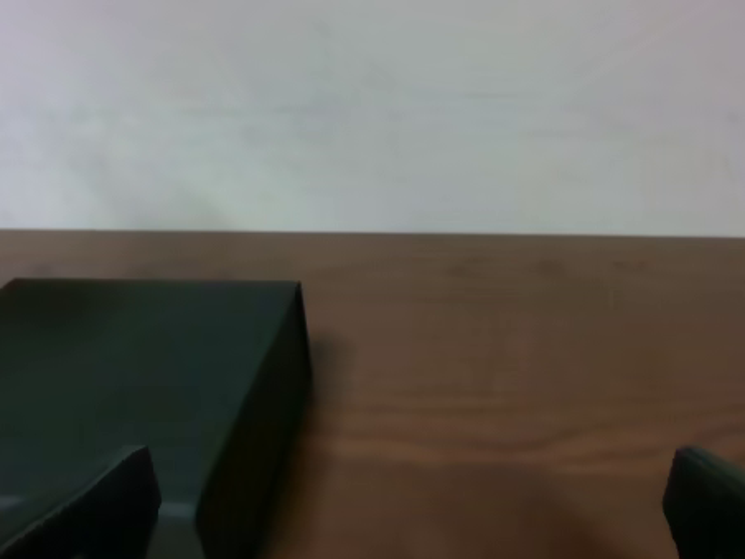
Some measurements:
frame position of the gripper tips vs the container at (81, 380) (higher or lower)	lower
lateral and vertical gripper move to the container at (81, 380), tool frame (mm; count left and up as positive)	+165, -79
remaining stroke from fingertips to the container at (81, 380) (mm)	153
